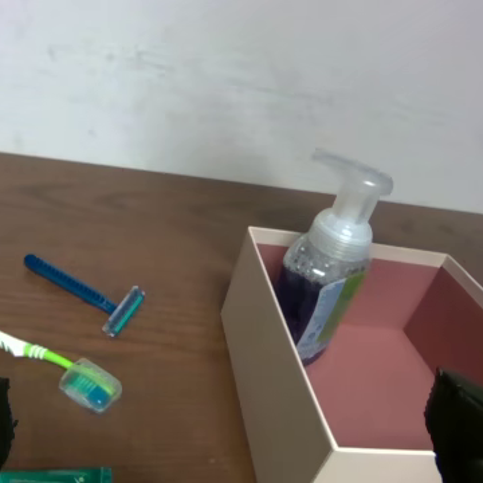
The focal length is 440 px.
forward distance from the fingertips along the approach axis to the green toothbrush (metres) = 0.15
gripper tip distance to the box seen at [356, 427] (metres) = 0.27
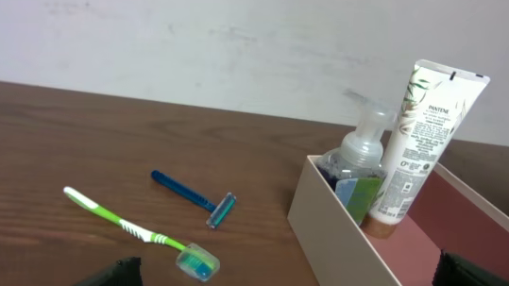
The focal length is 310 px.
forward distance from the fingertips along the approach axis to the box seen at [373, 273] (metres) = 0.10
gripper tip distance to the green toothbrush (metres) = 0.22
